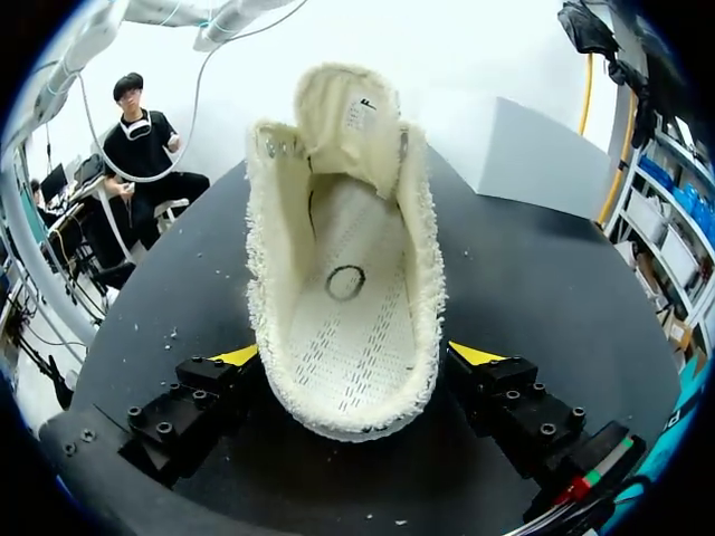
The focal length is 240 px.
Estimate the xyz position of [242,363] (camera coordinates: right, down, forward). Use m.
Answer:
(-0.047, 0.040, 0.081)

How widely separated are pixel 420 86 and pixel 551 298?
1.44 meters

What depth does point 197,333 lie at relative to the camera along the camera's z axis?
117 millimetres

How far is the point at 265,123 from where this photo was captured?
0.10 metres

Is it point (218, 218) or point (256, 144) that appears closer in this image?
point (256, 144)

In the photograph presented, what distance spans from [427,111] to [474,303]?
0.50 metres

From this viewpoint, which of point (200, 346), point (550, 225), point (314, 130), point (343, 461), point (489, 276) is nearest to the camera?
point (343, 461)

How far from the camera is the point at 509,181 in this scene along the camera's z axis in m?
0.26

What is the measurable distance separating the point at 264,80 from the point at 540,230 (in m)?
1.60

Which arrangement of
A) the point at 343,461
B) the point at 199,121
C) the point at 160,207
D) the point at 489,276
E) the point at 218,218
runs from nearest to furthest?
1. the point at 343,461
2. the point at 489,276
3. the point at 218,218
4. the point at 160,207
5. the point at 199,121

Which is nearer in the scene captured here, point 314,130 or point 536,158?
point 314,130

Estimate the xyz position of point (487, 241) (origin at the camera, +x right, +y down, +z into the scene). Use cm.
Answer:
(12.0, -2.2, 19.8)

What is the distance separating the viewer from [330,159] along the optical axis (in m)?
0.17

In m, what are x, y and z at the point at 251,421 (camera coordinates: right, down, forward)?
(-0.051, 0.074, 0.086)

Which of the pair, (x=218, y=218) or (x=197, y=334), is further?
(x=218, y=218)

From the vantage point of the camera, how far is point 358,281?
141 millimetres

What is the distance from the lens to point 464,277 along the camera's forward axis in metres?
0.16

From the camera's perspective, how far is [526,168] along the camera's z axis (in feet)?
0.80

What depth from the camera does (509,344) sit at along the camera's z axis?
119 millimetres

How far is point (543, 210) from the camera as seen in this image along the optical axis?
0.27 metres

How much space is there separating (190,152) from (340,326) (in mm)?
1990

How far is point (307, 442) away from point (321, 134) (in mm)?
182
